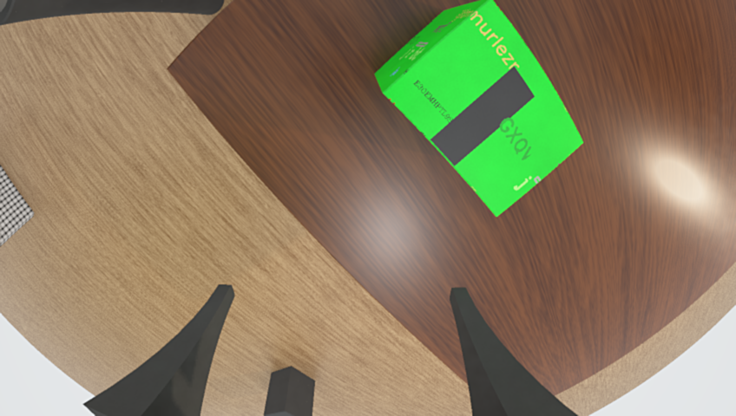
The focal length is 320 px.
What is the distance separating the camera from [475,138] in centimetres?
16.7

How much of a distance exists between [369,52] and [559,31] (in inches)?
6.83

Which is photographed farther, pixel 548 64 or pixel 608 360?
pixel 608 360

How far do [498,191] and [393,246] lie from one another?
0.16 m

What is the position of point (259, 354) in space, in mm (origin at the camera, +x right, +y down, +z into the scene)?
(-587, 793, 1510)

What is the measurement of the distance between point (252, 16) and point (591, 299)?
56.8 cm

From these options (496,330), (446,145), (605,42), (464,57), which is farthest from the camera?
(496,330)

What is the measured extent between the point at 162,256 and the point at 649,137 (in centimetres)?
154.1

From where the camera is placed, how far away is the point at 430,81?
151 mm

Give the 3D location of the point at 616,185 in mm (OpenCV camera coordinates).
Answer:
(297, -26, 296)

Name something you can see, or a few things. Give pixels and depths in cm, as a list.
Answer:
- box (482,101): 15.7 cm

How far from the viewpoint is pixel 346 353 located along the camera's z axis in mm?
1493

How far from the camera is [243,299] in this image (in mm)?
1283

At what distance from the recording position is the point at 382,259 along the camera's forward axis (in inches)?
13.20

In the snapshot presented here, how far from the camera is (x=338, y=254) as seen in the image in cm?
33.0

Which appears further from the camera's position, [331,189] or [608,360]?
[608,360]

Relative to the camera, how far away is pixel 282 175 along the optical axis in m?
0.28

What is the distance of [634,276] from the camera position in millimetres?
381
